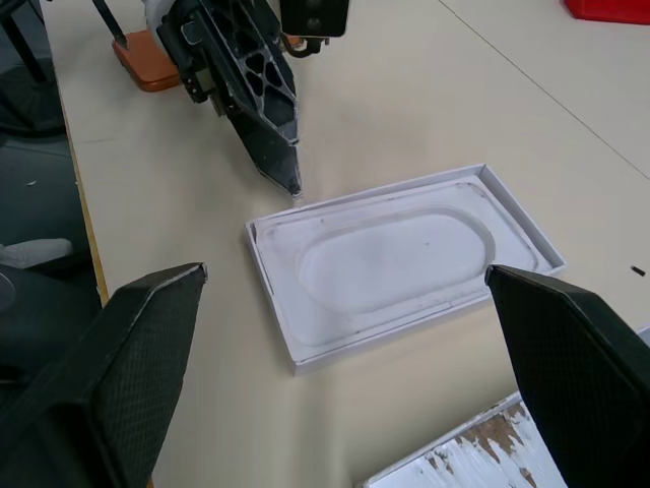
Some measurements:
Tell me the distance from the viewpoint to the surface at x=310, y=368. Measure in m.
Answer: approximately 0.219 m
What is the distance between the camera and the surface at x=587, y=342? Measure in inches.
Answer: approximately 2.6 in
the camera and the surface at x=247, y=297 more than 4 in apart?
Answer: yes
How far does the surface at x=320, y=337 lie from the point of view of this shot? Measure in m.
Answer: approximately 0.227 m
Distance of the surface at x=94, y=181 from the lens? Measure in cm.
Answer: approximately 28.3 cm
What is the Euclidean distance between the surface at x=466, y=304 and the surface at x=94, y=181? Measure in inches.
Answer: approximately 10.4 in
